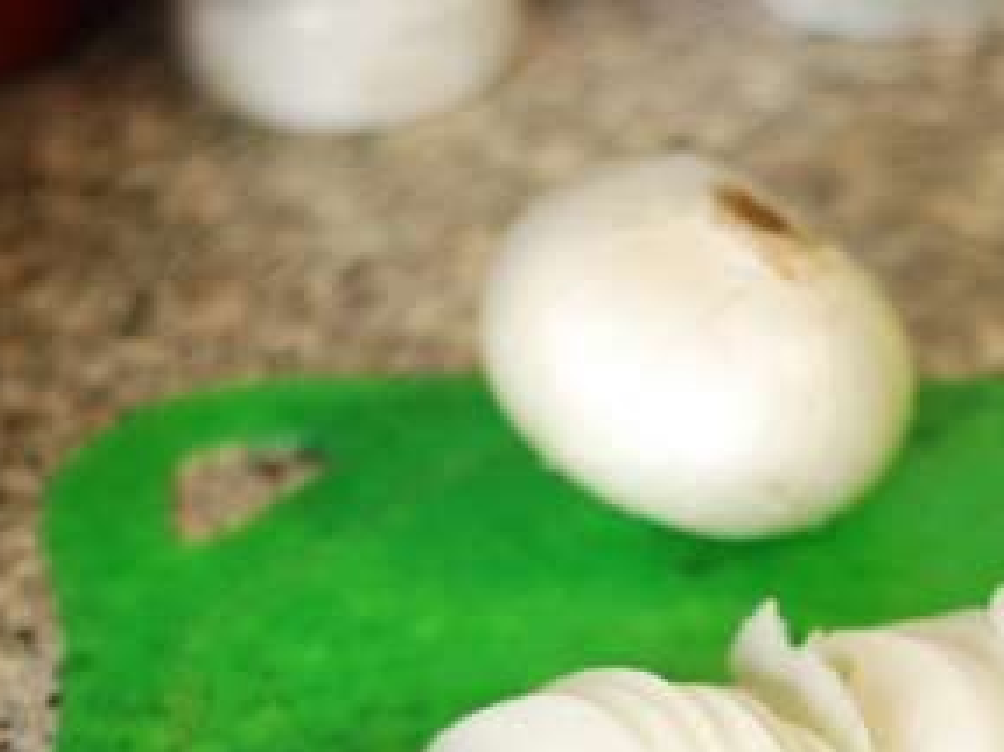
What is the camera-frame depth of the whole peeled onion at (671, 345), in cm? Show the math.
Opposite edges: (479, 350), (912, 350)
Real size across the view ≈ 7.4 cm
Size in pixels = 912 - 479 = 433 px
Focal length ≈ 4110 px
Depth = focal length · real size / size in pixels = 4110 · 7.4 / 433 = 70.2 cm
